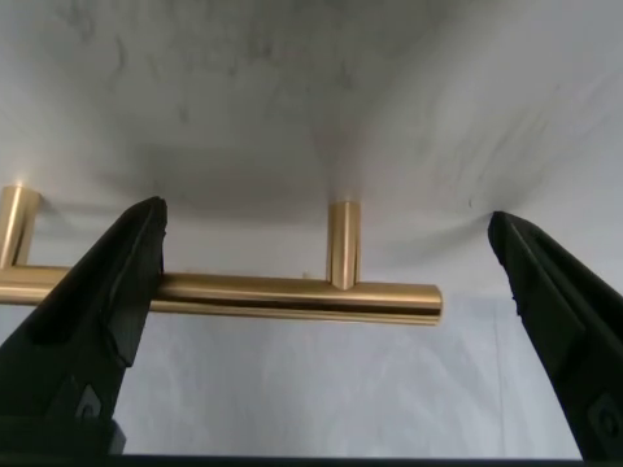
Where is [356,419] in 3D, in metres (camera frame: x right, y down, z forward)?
(0.055, 0.229, 0.524)

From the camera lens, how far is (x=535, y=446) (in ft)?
1.764

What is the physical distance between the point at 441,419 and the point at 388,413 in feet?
0.221

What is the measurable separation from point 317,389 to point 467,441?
0.198m

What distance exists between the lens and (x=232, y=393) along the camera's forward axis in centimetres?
52.1

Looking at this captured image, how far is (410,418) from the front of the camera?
0.528m

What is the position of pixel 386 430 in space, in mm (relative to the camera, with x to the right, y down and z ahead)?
(91, 242, 525)

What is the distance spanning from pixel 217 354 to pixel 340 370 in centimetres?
15.5

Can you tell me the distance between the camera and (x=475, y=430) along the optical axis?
532 mm

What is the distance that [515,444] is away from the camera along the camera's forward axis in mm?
534

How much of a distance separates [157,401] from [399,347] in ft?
1.004

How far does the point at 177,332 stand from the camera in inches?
20.90

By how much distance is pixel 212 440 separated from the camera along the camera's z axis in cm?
51.1

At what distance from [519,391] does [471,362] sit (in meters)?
0.070

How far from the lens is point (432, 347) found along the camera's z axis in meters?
0.540

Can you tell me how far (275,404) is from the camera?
521 mm

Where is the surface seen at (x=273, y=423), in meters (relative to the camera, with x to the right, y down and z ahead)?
(-0.047, 0.232, 0.517)
